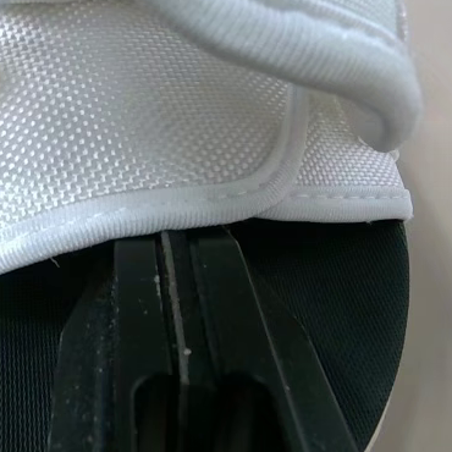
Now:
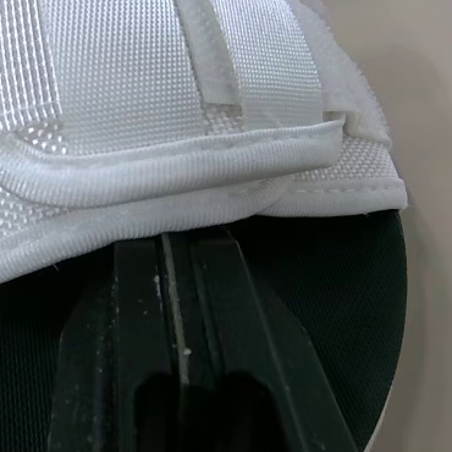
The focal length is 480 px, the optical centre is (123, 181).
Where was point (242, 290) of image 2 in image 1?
on the gripper
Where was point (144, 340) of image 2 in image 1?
on the gripper
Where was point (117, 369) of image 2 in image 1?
on the gripper
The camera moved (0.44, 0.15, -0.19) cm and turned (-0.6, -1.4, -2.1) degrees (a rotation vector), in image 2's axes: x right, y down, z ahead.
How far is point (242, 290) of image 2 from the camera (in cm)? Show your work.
Match in image 1: it moves with the camera, so can't triangulate
Estimated depth ≈ 6.3 cm
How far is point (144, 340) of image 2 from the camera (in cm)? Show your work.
Match in image 1: it moves with the camera, so can't triangulate
Estimated depth ≈ 5.7 cm
